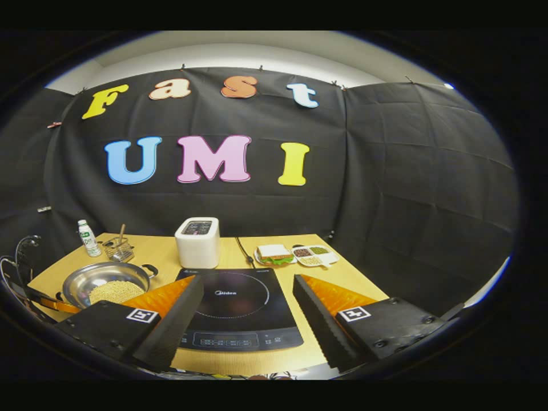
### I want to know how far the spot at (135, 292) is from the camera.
It's about 27.4 cm away.

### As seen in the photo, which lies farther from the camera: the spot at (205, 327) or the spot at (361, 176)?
The spot at (361, 176) is deeper.

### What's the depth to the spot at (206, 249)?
About 45.8 cm.

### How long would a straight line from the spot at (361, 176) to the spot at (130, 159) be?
Around 129.4 cm, point to point.

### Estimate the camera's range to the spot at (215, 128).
73.5 cm or so.

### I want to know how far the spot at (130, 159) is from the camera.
Roughly 64.6 cm from the viewpoint.

